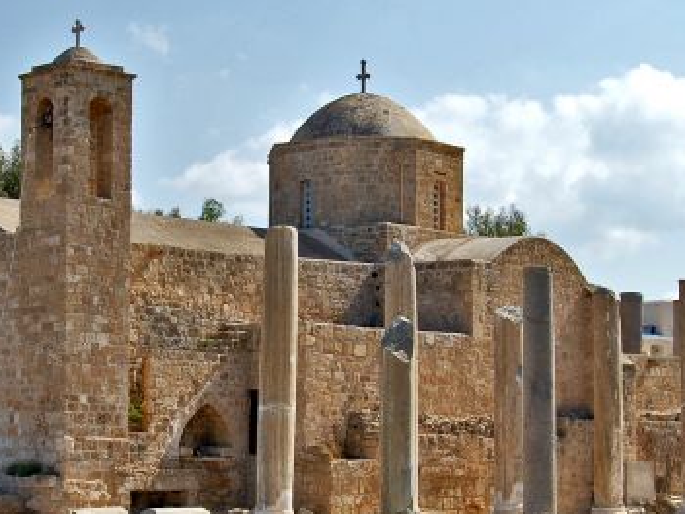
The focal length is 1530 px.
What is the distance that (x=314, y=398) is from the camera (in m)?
25.9

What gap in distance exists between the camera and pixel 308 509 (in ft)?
81.8

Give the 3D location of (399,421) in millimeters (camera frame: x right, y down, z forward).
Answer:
(730, 2092, 19442)

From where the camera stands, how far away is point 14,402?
23831 millimetres

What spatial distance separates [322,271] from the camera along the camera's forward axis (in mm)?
28319

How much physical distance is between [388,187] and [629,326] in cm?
602

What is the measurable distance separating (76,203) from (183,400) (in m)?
3.70

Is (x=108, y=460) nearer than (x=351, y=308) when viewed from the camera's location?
Yes

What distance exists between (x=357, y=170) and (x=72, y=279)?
9057mm

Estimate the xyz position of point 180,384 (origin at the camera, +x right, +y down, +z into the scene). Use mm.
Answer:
(-2653, 2081, 24879)

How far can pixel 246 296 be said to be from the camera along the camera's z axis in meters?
27.1

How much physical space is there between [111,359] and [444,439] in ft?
22.0

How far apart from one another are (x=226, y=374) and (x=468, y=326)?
559 centimetres

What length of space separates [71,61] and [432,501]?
9.87 metres

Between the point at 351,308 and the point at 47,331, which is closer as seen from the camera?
the point at 47,331

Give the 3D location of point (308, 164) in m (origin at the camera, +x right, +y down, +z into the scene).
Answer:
(-0.71, -1.91, 31.79)

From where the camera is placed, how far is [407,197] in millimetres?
31200

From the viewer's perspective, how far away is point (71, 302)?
2349 centimetres

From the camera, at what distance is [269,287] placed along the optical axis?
19.6 m

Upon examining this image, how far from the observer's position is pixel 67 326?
2340 centimetres

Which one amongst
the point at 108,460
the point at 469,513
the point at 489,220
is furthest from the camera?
the point at 489,220

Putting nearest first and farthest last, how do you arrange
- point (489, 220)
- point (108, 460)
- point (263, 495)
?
1. point (263, 495)
2. point (108, 460)
3. point (489, 220)

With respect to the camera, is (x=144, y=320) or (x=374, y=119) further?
(x=374, y=119)
